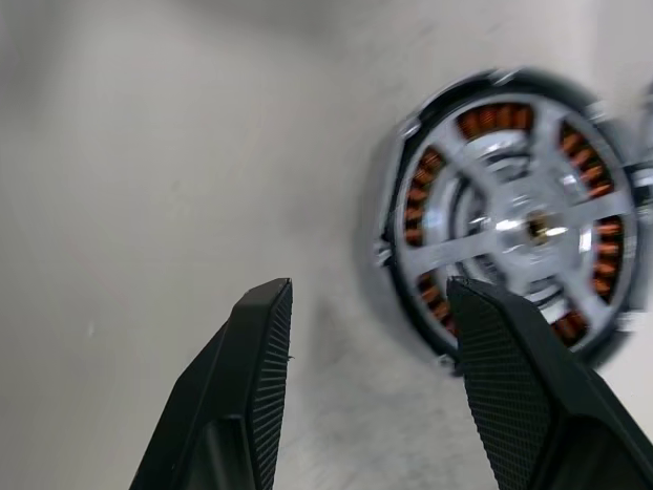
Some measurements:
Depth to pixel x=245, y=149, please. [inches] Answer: 5.0
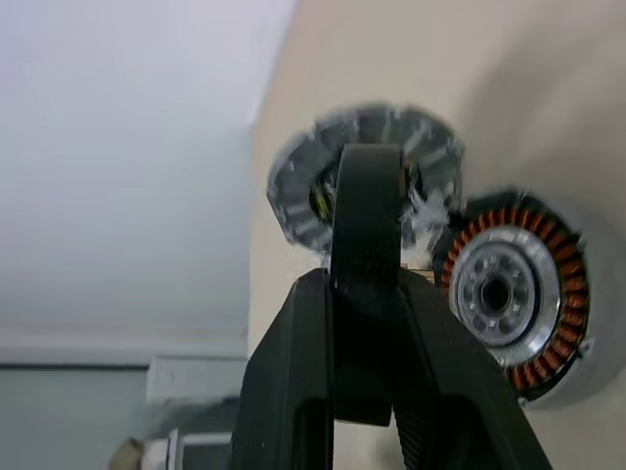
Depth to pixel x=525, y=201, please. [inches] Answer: 6.1
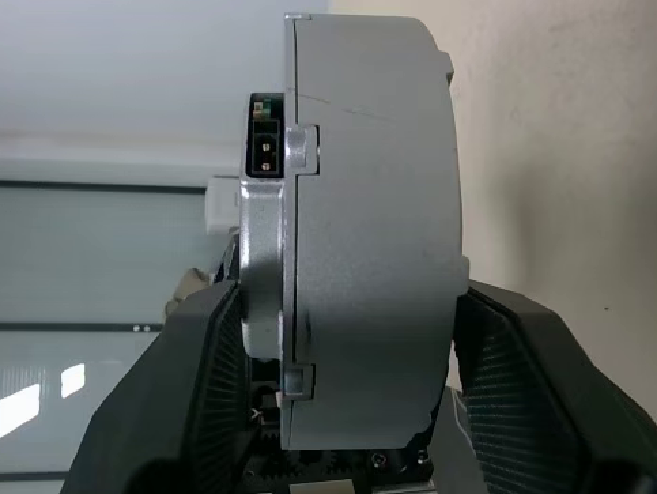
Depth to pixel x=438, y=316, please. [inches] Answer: 3.4
